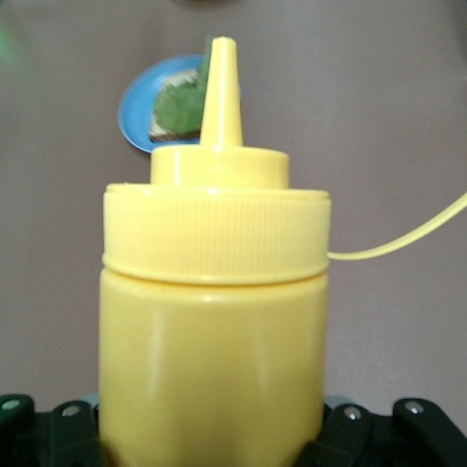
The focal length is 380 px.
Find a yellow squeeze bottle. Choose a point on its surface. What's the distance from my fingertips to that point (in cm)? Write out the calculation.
Where the fingertips would meet: pixel (224, 372), depth ≈ 16.4 cm
Yellow squeeze bottle: pixel (213, 279), depth ≈ 7.7 cm
Ahead = object depth - fingertip depth = 7.7 - 16.4 = -8.7 cm
Right of the fingertips ≈ 0.3 cm
Down from the fingertips ≈ -5.1 cm
Straight-line distance = √(ahead² + right² + down²) = √((-8.7)² + 0.3² + (-5.1)²) = 10.1 cm
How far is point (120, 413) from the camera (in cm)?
8.9
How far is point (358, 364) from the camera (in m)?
0.42
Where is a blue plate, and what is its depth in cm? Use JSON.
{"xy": [140, 96], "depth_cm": 62.1}
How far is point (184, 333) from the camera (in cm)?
7.8
